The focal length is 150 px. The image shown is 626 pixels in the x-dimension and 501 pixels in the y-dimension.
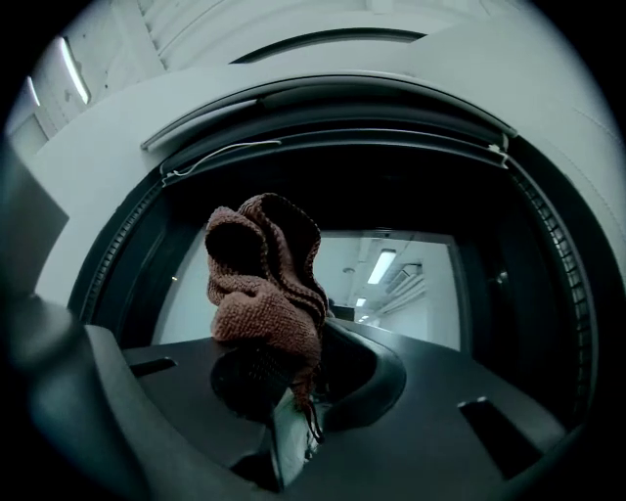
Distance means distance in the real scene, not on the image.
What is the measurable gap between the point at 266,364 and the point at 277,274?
0.156 ft

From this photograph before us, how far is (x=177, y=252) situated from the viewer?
32.1 cm

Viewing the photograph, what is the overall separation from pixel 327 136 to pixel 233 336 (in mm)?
202

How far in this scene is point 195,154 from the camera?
0.216 metres

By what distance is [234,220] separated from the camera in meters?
0.064

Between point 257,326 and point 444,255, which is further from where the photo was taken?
point 444,255

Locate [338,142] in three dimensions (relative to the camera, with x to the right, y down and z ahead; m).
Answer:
(0.029, -0.123, 0.148)

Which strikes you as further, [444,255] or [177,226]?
[177,226]

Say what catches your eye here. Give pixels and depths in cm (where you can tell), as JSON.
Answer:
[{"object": "glass", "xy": [411, 285]}, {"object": "cloth", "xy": [265, 285], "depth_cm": 6.5}]

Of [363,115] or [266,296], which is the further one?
[363,115]

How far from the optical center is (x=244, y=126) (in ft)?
0.603

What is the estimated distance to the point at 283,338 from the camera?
2.39 inches

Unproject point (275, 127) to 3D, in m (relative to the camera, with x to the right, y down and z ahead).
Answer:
(-0.054, -0.171, 0.172)

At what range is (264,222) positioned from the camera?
73 mm

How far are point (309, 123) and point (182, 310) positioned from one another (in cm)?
54.4

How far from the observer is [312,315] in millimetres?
81

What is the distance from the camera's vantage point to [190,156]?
8.68 inches

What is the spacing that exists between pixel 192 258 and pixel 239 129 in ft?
1.243
